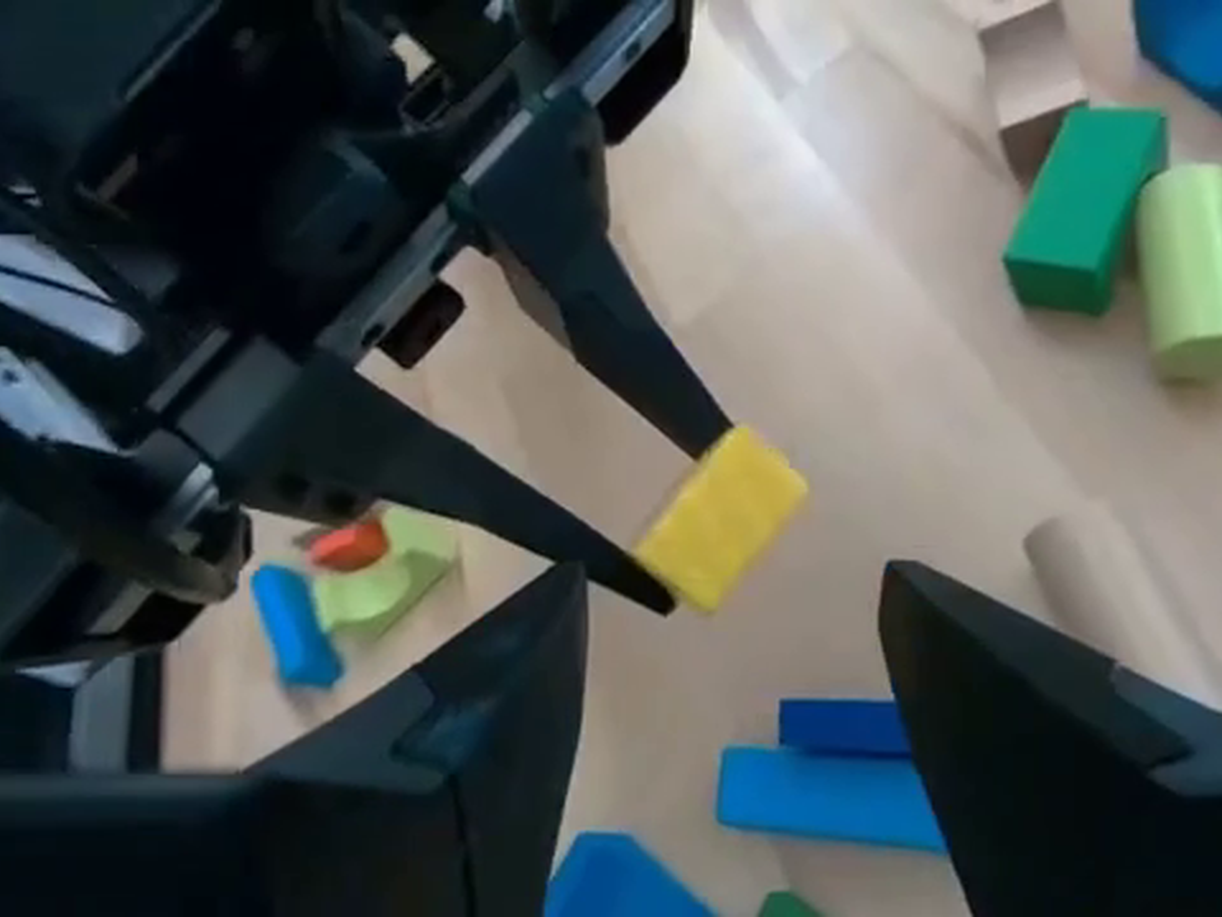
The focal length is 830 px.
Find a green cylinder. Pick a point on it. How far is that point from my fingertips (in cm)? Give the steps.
Where the fingertips would meet: pixel (743, 594), depth ≈ 10.9 cm
Green cylinder: pixel (1195, 250), depth ≈ 24.1 cm
Forward = object depth - fingertip depth = 24.1 - 10.9 = 13.2 cm
Right of the fingertips ≈ 14.6 cm
Down from the fingertips ≈ -7.8 cm
Distance = √(forward² + right² + down²) = √(13.2² + 14.6² + (-7.8)²) = 21.2 cm
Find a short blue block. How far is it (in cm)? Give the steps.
Position in the image: (800, 793)
Edge pixels: (829, 839), (839, 758)
Size in pixels = √((839 - 829)² + (839 - 758)²) = 82 px
Actual size ≈ 2.3 cm
Distance = focal length × actual size / size in pixels = 830 × 2.3 / 82 = 23.3 cm
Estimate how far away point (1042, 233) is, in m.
0.266
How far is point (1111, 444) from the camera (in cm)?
25.9
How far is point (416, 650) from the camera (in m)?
0.386
